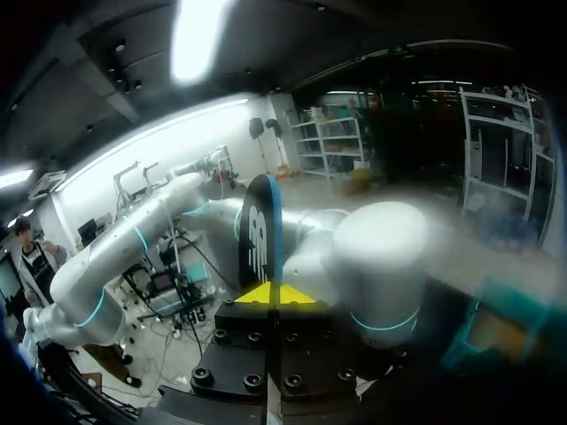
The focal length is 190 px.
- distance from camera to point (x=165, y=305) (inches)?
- roughly 61 inches
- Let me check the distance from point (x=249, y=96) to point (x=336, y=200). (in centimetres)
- roughly 344 centimetres
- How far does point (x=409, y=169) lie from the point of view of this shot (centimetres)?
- roughly 337 centimetres
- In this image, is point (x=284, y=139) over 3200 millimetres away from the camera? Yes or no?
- yes
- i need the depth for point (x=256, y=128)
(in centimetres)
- roughly 429 centimetres
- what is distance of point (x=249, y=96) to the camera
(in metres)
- roughly 4.12 metres
